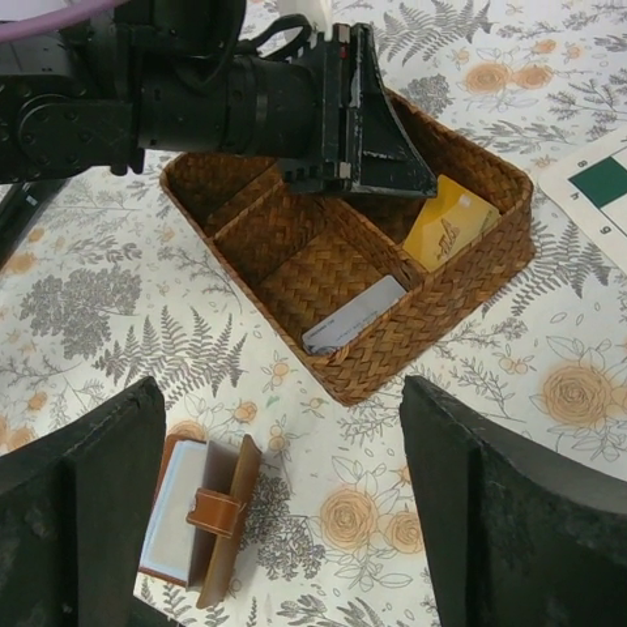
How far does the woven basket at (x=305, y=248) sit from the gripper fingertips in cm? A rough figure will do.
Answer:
Looks like 36 centimetres.
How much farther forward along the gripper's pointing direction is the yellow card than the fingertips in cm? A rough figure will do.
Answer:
Estimated 25 centimetres.
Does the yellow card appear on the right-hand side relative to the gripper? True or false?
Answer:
True.
